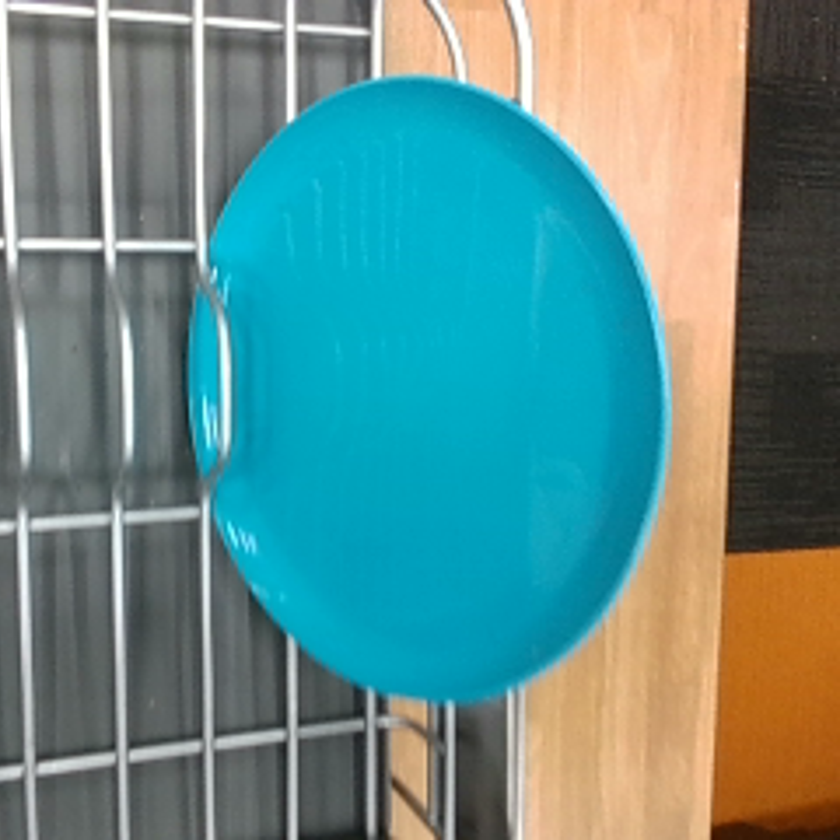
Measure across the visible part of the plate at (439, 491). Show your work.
Actual size ≈ 16.9 cm
Edge pixels: (437, 78), (445, 697)
Size in the image = √((445 - 437)² + (697 - 78)²) = 619 px
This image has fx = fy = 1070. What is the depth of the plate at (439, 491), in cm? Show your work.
Depth = focal length × actual size / size in the image = 1070 × 16.9 / 619 = 29.2 cm
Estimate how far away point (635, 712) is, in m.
0.493
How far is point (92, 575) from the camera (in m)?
0.373
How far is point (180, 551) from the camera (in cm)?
38.0
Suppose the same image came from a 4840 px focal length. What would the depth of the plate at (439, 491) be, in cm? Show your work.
Depth = focal length × actual size / size in the image = 4840 × 16.9 / 619 = 132.1 cm
